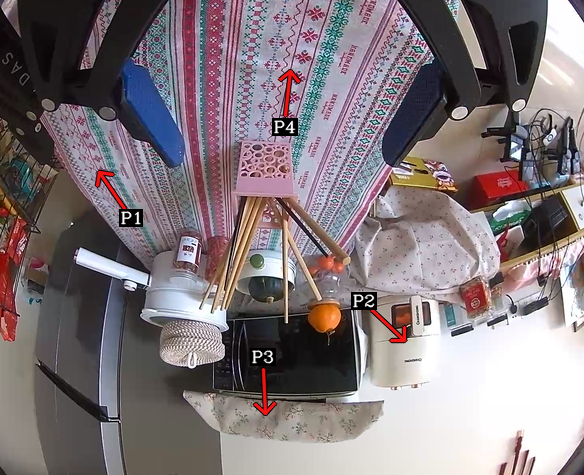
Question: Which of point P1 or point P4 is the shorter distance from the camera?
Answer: point P4

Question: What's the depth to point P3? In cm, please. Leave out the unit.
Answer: 57.0

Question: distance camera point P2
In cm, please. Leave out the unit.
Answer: 62.8

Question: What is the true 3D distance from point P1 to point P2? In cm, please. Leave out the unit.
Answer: 85.3

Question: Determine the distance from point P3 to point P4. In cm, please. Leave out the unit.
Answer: 77.5

